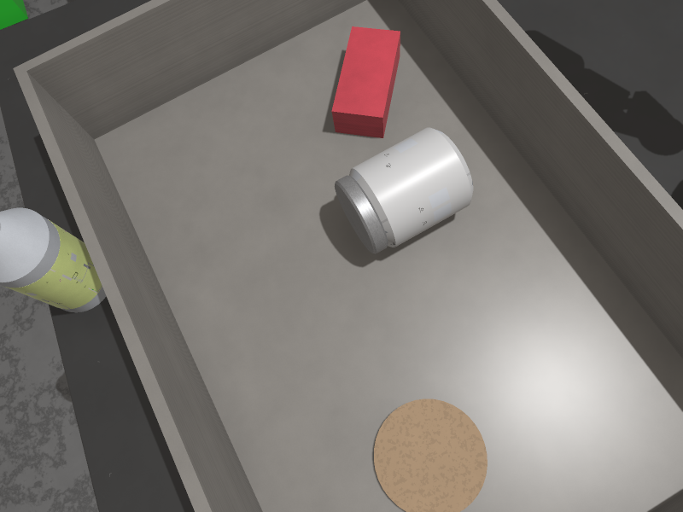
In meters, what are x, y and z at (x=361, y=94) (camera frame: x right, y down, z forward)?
(0.020, -0.163, 0.535)

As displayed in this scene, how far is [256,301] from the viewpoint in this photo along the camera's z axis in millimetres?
514

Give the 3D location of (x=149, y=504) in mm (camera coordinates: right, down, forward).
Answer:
(-168, 218, 465)

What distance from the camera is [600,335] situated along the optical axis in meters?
0.48

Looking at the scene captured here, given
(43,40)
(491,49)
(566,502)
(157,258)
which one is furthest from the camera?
(43,40)

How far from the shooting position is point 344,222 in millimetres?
533

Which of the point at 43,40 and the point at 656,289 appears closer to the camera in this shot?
the point at 656,289

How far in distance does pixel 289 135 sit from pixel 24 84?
0.25 meters

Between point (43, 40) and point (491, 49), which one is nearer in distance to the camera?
point (491, 49)

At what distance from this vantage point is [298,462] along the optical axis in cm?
46.3

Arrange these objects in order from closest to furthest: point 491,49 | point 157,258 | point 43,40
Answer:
1. point 491,49
2. point 157,258
3. point 43,40

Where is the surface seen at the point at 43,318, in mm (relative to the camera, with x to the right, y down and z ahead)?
(-704, 148, 1255)

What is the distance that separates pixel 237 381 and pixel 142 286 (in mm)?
122

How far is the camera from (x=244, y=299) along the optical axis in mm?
516

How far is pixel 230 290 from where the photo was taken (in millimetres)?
520

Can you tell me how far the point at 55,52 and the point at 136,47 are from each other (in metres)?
0.07

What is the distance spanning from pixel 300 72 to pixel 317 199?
6.22 inches

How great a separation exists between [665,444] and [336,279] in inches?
12.34

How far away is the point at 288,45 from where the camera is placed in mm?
611

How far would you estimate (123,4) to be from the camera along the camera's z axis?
2.155 ft

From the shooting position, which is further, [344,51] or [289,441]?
[344,51]

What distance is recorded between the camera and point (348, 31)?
2.001 feet

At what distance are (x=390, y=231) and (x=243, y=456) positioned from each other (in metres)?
0.24
